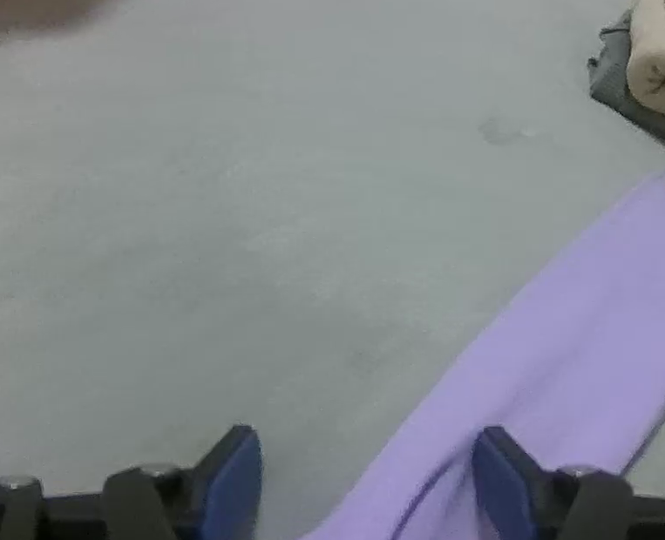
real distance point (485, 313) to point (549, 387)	0.042 m
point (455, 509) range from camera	0.159 m
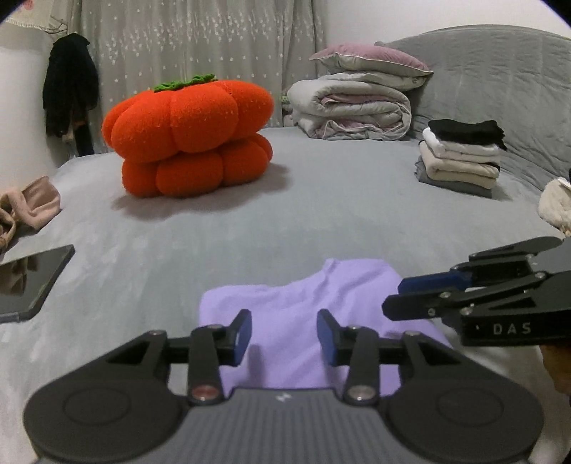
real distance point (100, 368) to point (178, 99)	0.457 m
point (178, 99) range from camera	0.382 m
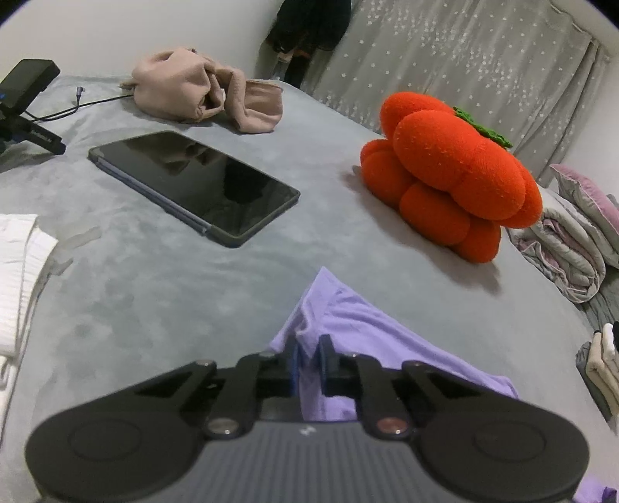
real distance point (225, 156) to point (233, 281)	0.247 m
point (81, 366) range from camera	0.125 m
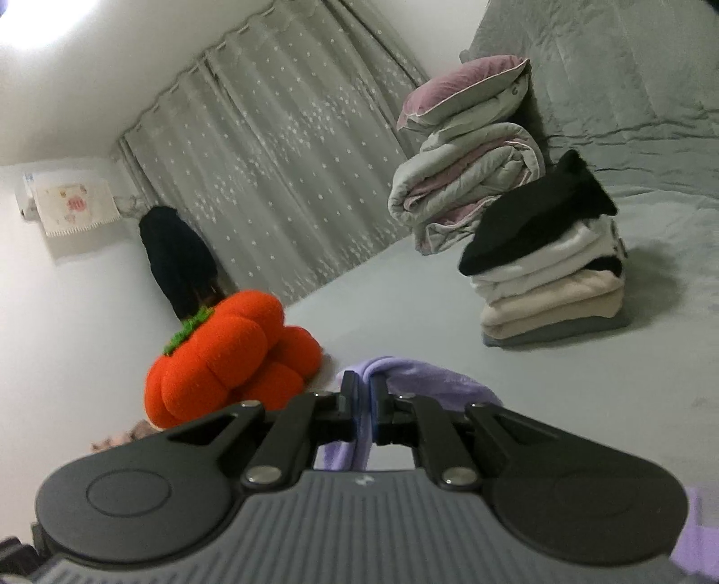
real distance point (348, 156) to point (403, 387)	2.441 m
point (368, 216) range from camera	2.469 m
